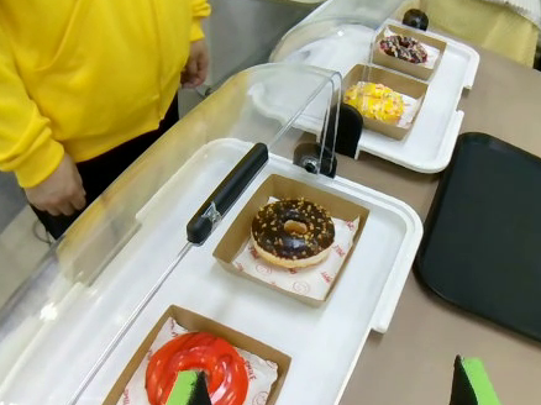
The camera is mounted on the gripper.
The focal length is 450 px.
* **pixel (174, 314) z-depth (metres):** 0.42
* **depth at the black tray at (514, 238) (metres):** 0.54
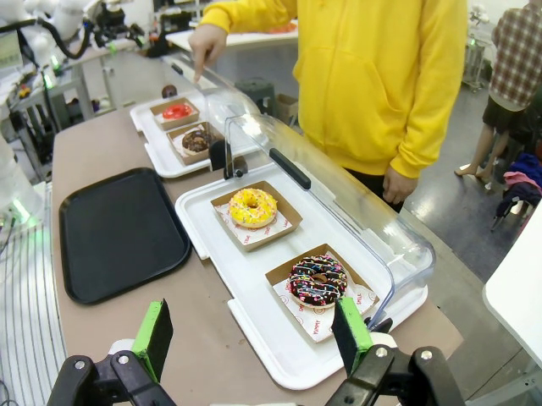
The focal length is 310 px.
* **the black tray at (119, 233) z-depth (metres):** 0.58
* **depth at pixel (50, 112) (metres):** 1.62
